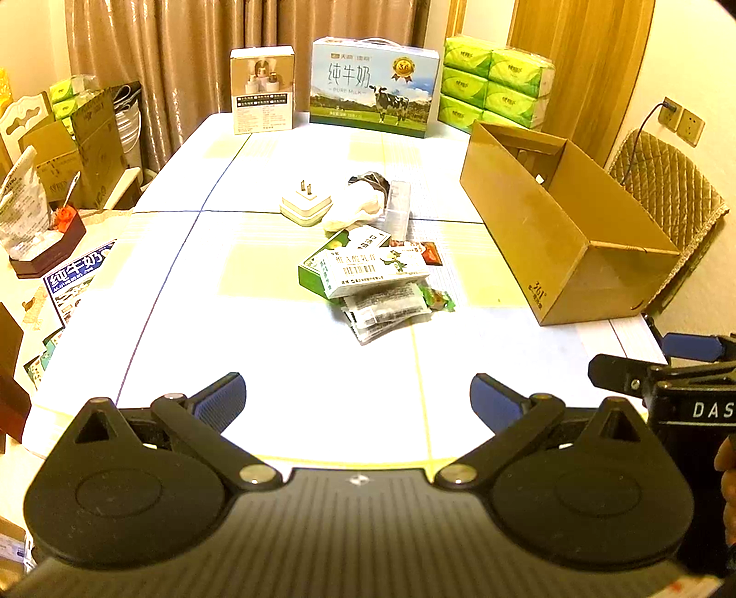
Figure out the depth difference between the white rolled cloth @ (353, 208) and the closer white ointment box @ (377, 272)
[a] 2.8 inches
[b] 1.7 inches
a
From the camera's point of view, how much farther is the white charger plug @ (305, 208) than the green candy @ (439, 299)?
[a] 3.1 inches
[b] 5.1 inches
a
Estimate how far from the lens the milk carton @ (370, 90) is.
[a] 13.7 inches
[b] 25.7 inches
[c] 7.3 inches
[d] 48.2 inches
b
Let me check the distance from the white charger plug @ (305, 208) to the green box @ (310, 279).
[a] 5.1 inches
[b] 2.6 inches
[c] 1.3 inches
a
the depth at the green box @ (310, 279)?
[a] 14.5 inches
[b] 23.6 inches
a
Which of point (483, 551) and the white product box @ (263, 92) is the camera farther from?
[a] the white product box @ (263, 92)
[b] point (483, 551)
a
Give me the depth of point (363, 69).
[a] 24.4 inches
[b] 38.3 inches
a
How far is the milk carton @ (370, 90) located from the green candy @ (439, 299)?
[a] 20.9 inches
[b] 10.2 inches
a
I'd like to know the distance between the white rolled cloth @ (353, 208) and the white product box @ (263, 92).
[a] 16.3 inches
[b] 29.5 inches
a
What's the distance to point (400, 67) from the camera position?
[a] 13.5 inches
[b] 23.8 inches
b
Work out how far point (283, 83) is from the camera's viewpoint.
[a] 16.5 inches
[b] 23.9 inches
b
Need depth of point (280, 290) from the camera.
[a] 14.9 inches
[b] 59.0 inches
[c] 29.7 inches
a
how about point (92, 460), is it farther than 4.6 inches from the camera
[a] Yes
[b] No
b
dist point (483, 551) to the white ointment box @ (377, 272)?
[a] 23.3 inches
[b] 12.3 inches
b
